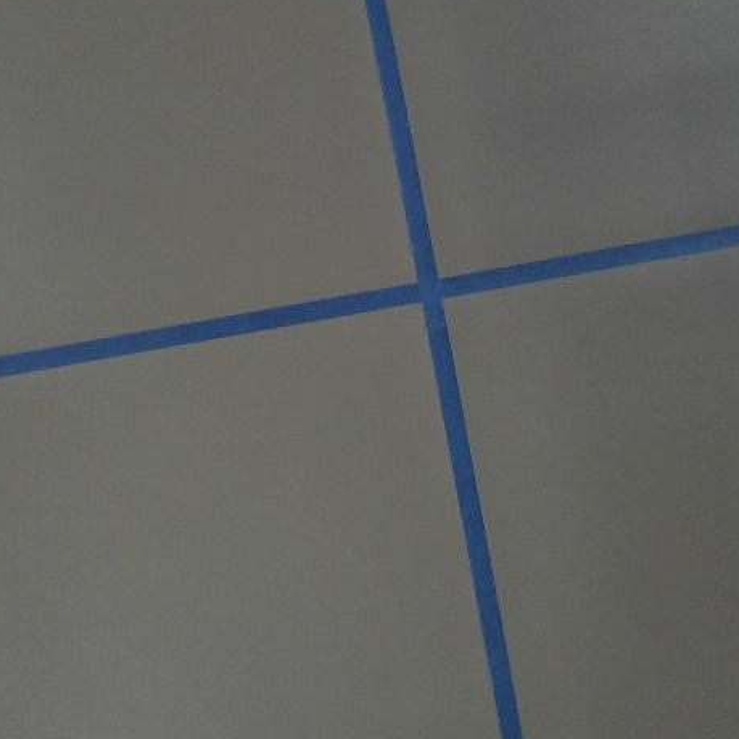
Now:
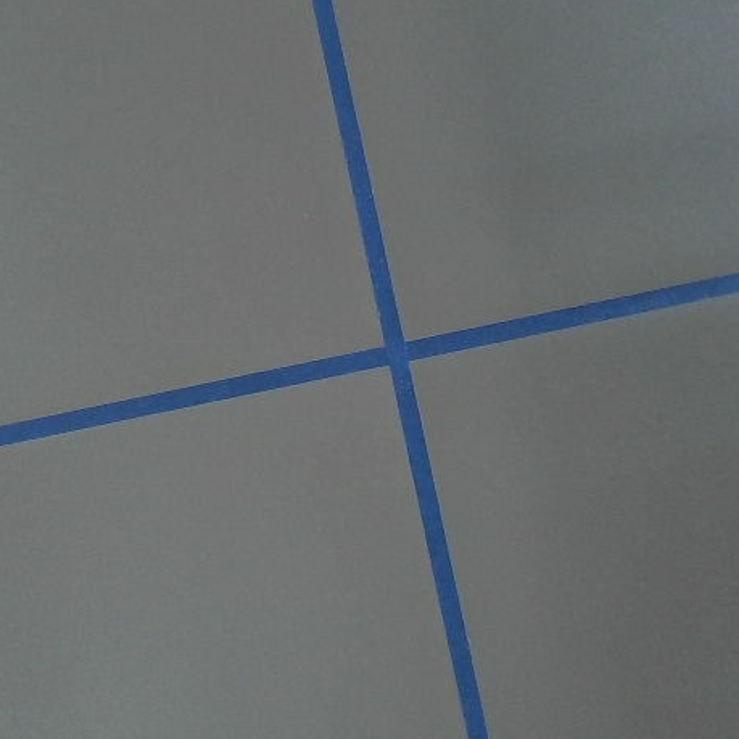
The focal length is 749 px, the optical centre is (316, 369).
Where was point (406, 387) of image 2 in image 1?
[439, 324]
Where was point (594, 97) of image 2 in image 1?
[646, 24]
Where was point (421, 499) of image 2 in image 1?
[451, 445]
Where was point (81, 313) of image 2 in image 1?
[94, 237]
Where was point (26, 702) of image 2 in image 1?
[27, 649]
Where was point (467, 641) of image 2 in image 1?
[495, 594]
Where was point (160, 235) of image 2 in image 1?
[181, 157]
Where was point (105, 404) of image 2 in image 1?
[118, 336]
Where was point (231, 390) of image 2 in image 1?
[253, 324]
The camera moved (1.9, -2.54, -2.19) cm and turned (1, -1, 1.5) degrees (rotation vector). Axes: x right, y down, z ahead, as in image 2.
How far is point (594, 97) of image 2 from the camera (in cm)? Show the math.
Same point in image 1: (646, 24)
Lens distortion: small
Corrected for the turn = (646, 24) rotated by (-1, 1, -1.5) degrees = (650, 28)
Disparity in y = 28 - 97 = -69 px
Pixels from centre = 28 - 369 = -341 px
Depth = (focal length × move down - pixels from centre × move ahead) / disparity = (749 × (-2.54) - (-341) × (-2.19)) / (-69) = (-1902.46 - 746.79) / (-69) = -2649.25 / (-69) = 38.4 cm
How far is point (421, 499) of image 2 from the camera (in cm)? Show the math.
Same point in image 1: (451, 445)
Lens distortion: small
Corrected for the turn = (451, 445) rotated by (-1, 1, -1.5) degrees = (467, 455)
Disparity in x = 467 - 421 = 46 px
Pixels from centre = 467 - 316 = 151 px
Depth = (focal length × move right - pixels from centre × move ahead) / disparity = (749 × 1.9 - 151 × (-2.19)) / 46 = (1423.1 - (-330.69)) / 46 = 1753.79 / 46 = 38.1 cm
